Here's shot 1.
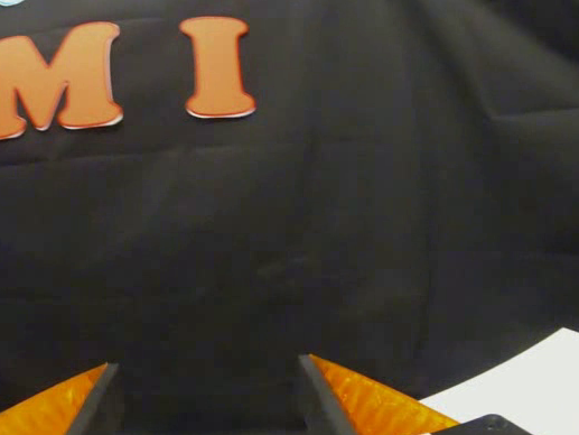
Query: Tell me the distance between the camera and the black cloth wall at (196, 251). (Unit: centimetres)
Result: The black cloth wall at (196, 251) lies at roughly 91.2 cm from the camera.
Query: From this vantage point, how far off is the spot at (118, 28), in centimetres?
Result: The distance from the camera to the spot at (118, 28) is 79.0 cm.
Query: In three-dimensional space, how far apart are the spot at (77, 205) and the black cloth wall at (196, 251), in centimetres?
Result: The straight-line distance between the spot at (77, 205) and the black cloth wall at (196, 251) is 33.6 cm.
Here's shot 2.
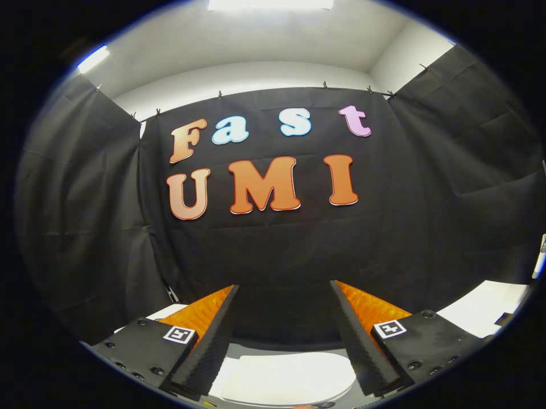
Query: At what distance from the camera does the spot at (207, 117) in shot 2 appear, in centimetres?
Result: The picture puts the spot at (207, 117) in shot 2 at a depth of 116.3 cm.
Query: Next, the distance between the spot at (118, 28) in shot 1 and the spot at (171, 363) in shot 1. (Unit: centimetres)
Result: The straight-line distance between the spot at (118, 28) in shot 1 and the spot at (171, 363) in shot 1 is 109.1 cm.
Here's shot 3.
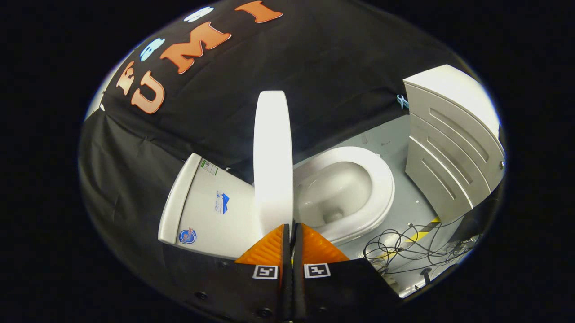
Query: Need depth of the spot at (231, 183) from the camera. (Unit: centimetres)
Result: From where the picture was taken, the spot at (231, 183) is about 52.8 cm away.
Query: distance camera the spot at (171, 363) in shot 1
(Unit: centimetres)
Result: The spot at (171, 363) in shot 1 is at a depth of 92.4 cm.
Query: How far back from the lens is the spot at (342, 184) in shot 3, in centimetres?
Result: The distance from the camera to the spot at (342, 184) in shot 3 is 51.4 cm.
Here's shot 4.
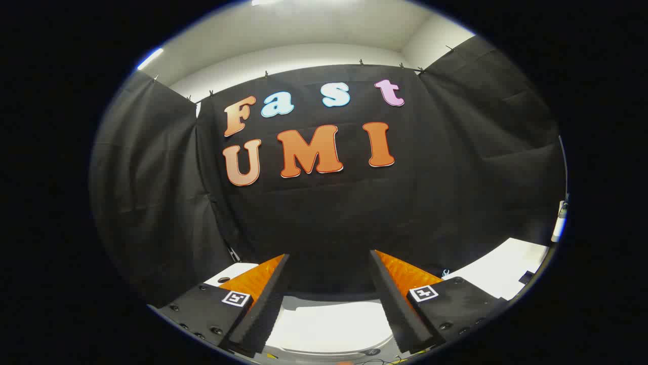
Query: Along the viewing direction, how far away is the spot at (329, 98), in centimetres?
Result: The range from the camera to the spot at (329, 98) is 101.1 cm.
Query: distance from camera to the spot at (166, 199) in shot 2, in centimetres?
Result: Relative to the camera, the spot at (166, 199) in shot 2 sits at a depth of 111.8 cm.
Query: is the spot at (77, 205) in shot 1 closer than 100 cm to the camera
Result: Yes
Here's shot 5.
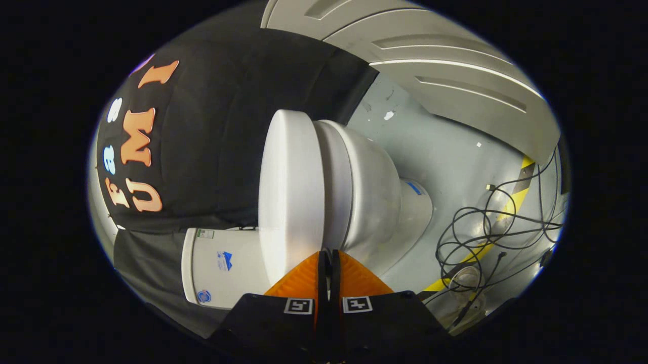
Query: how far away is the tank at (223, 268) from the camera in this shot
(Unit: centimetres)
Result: The tank at (223, 268) appears at a camera distance of 38.5 cm.
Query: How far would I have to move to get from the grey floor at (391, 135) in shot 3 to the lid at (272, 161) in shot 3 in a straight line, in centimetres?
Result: The direct distance between the grey floor at (391, 135) in shot 3 and the lid at (272, 161) in shot 3 works out to 108.8 cm.
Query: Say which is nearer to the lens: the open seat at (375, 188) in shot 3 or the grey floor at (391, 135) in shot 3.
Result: Of the open seat at (375, 188) in shot 3 and the grey floor at (391, 135) in shot 3, the camera is closer to the open seat.
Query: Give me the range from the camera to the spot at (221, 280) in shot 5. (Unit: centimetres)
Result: The spot at (221, 280) in shot 5 appears at a camera distance of 34.9 cm.
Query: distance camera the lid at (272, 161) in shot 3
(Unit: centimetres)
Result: The distance between the camera and the lid at (272, 161) in shot 3 comes out to 13.6 cm.
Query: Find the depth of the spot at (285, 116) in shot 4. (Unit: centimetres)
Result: The spot at (285, 116) in shot 4 appears at a camera distance of 101.2 cm.
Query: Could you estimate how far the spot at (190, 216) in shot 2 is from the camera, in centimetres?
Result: The range from the camera to the spot at (190, 216) in shot 2 is 107.3 cm.
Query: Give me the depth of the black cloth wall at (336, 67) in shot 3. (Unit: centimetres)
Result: The distance between the lens and the black cloth wall at (336, 67) in shot 3 is 65.7 cm.
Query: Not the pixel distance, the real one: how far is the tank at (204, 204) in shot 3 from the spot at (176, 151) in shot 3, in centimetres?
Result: The Euclidean distance from the tank at (204, 204) in shot 3 to the spot at (176, 151) in shot 3 measures 87.7 cm.
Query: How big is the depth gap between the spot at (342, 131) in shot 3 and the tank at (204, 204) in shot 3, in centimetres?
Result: Along the viewing axis, the spot at (342, 131) in shot 3 lies beyond the tank at (204, 204) in shot 3 by 70.0 cm.
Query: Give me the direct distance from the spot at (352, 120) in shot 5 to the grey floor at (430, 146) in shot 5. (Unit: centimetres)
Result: The spot at (352, 120) in shot 5 and the grey floor at (430, 146) in shot 5 are 50.5 cm apart.
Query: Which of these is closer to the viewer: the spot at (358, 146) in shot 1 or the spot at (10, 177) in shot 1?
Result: For the spot at (358, 146) in shot 1 versus the spot at (10, 177) in shot 1, closer to the camera is the spot at (10, 177) in shot 1.
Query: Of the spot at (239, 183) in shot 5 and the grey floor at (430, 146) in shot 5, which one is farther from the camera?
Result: Of the grey floor at (430, 146) in shot 5 and the spot at (239, 183) in shot 5, the more distant from the viewpoint is the spot at (239, 183) in shot 5.
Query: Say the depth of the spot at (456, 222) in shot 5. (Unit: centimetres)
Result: The spot at (456, 222) in shot 5 has a depth from the camera of 37.2 cm.
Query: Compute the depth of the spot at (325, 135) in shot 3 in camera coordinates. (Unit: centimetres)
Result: The z-distance from the camera to the spot at (325, 135) in shot 3 is 110.3 cm.
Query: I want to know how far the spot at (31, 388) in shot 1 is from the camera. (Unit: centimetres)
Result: The distance between the camera and the spot at (31, 388) in shot 1 comes out to 84.1 cm.
